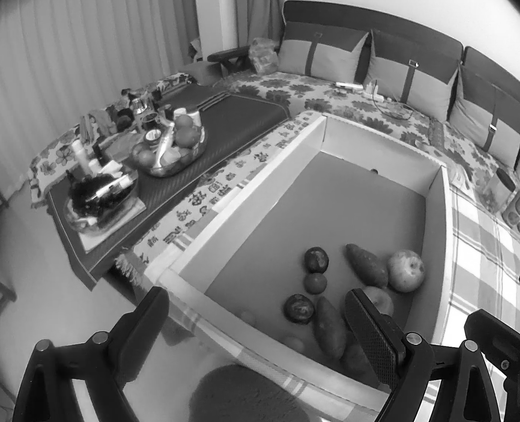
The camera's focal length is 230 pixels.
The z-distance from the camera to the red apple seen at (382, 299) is 9.9 inches.
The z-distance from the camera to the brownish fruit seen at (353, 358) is 8.7 inches.
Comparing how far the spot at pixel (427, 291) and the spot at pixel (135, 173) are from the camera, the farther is the spot at pixel (135, 173).
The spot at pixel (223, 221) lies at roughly 11.4 inches from the camera.
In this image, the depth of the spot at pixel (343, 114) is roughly 36.6 inches.
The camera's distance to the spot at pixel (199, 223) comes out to 16.0 inches.
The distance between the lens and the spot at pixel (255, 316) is 11.1 inches.
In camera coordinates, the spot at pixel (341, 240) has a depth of 14.9 inches.
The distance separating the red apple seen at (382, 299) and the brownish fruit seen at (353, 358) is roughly 3.3 inches.
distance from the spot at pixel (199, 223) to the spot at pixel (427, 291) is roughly 15.5 inches
